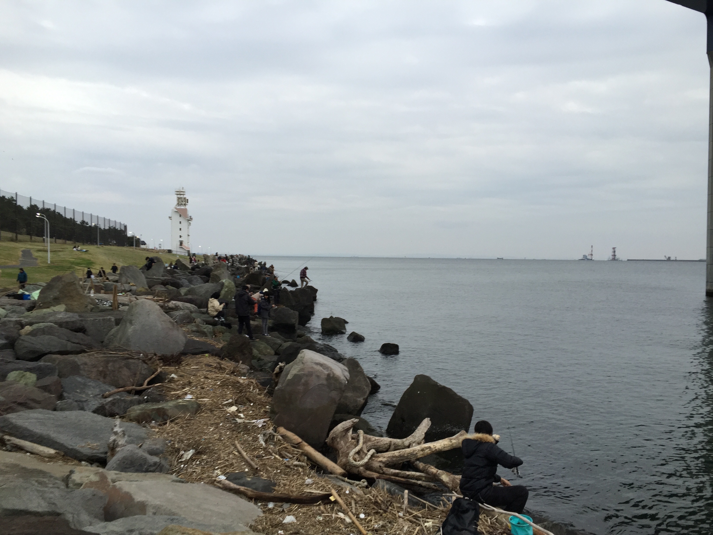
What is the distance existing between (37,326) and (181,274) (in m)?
30.4

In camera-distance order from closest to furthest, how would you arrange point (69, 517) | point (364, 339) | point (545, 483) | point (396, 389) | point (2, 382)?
1. point (69, 517)
2. point (2, 382)
3. point (545, 483)
4. point (396, 389)
5. point (364, 339)

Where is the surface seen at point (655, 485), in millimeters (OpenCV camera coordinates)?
(6514, 4739, 10867)

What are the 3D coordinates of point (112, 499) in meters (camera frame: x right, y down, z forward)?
(-2.61, 2.49, 5.34)

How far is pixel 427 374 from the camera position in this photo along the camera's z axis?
20844 millimetres

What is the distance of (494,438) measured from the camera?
6695mm

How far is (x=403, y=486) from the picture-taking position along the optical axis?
9195 millimetres

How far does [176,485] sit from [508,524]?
14.3ft

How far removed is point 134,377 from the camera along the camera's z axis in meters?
10.3

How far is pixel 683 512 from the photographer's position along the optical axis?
31.9 feet

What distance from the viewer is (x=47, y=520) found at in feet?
14.5

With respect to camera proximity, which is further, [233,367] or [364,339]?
[364,339]

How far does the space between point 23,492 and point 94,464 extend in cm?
228

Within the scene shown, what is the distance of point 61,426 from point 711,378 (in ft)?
76.7

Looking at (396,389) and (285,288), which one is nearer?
(396,389)

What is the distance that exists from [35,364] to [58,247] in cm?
4418

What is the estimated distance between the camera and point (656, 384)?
19.6 metres

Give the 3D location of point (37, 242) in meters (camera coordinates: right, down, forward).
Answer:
(-31.70, -2.51, 49.59)

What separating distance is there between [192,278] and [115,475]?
33574 mm

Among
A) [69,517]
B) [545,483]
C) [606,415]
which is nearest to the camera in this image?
[69,517]

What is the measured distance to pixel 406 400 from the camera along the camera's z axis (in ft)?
41.1

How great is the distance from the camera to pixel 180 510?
5.54m

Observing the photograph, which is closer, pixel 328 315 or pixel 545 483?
pixel 545 483
